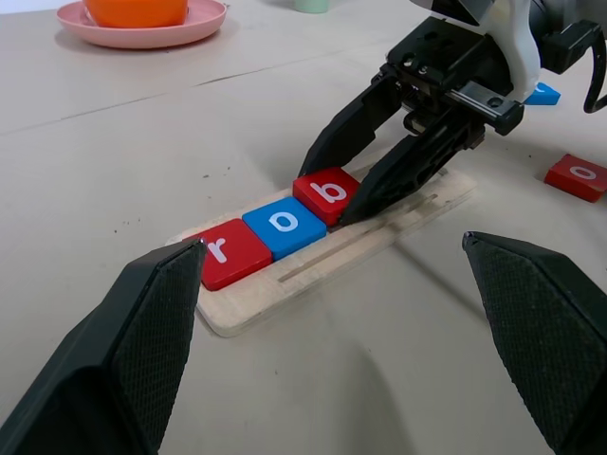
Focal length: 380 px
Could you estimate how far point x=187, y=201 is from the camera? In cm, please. Approx. 20.4cm
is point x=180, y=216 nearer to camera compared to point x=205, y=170 Yes
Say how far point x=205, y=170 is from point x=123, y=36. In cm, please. Approx. 23.4cm
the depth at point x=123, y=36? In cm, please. Approx. 36.1cm
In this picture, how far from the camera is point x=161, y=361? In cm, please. Approx. 7.3cm
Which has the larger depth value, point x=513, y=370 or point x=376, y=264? Point x=376, y=264
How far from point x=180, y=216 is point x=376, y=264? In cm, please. Approx. 10.3cm
